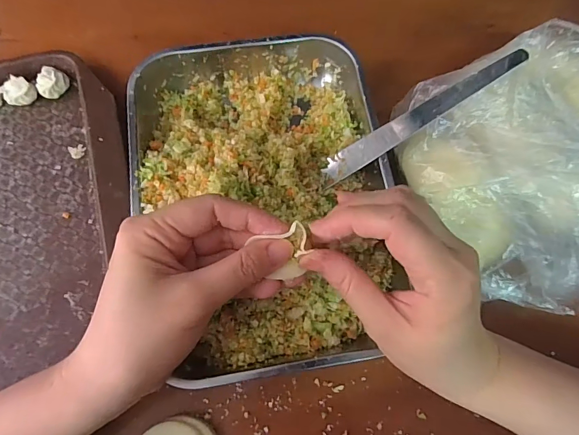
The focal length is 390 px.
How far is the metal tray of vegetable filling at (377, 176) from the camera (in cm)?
29.4
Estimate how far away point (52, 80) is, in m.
0.330
